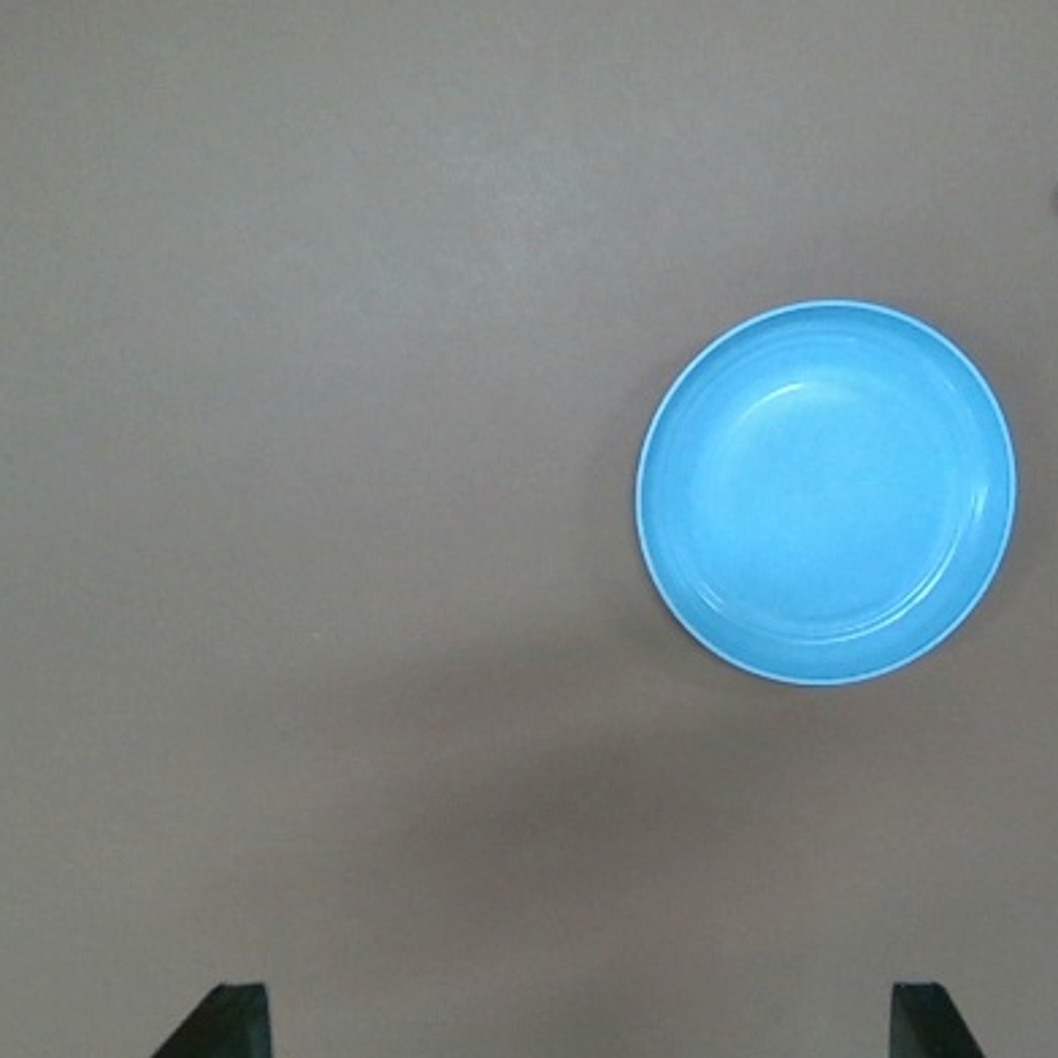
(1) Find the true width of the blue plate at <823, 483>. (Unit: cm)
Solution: around 19.6cm
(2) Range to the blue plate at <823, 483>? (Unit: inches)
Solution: around 21.8in
